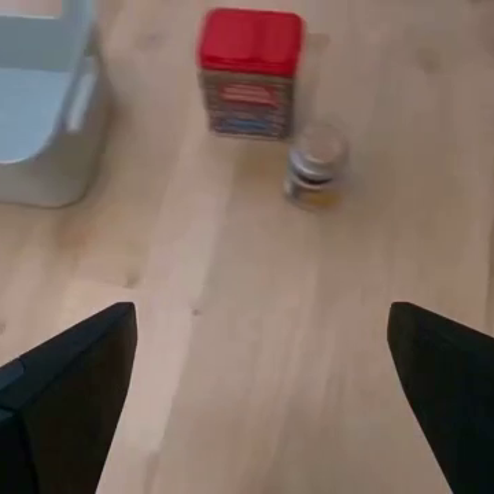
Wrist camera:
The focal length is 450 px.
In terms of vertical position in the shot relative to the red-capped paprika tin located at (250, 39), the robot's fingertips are further down.
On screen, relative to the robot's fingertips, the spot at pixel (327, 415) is lower.
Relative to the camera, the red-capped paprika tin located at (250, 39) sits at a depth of 278 mm.
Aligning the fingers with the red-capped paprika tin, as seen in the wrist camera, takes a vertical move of 86 mm up.
